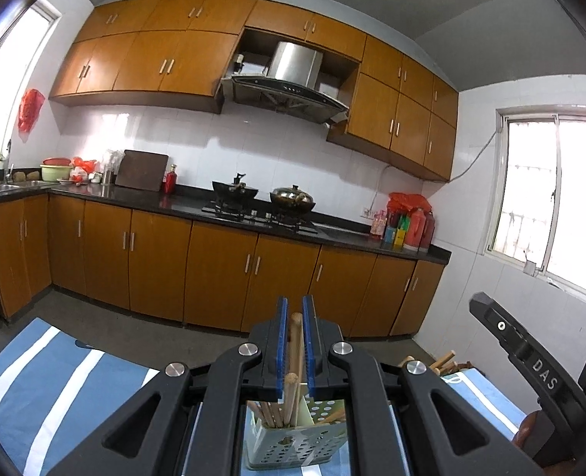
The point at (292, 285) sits 4.7 ft from the camera.
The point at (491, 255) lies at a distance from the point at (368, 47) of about 6.1 ft.
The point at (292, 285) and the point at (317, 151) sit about 3.6 ft from each other.
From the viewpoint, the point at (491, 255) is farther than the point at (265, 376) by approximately 4.2 ft.
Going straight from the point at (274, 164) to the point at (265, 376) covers 6.1 ft.
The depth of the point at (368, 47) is 4.5 ft.
